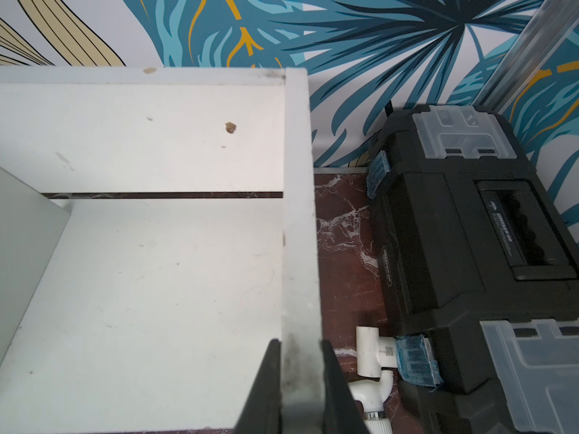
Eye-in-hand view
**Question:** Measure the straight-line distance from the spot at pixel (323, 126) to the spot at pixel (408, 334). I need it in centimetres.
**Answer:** ~35.8cm.

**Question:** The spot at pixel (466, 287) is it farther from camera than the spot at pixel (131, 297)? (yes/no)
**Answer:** Yes.

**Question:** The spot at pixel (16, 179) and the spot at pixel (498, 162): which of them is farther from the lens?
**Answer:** The spot at pixel (498, 162).

